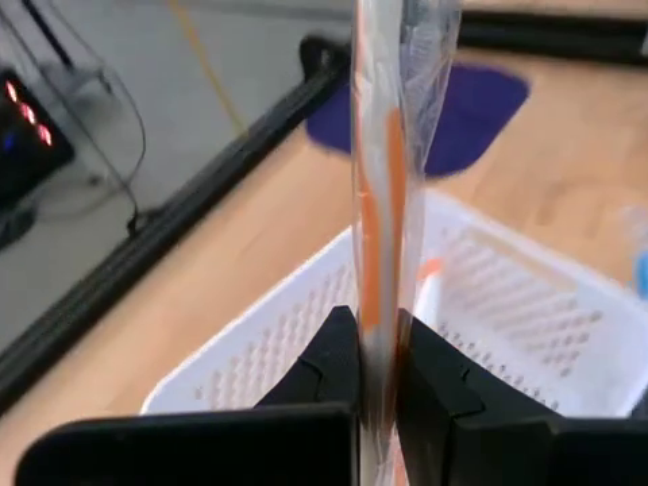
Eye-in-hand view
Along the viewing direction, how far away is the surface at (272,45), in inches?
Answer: The camera is 104.3 inches from the surface at (272,45).
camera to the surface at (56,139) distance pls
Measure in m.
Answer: Close to 2.186 meters.
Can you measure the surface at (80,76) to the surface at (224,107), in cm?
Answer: 106.5 centimeters
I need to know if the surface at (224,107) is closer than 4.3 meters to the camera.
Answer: Yes
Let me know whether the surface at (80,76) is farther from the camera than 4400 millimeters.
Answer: No
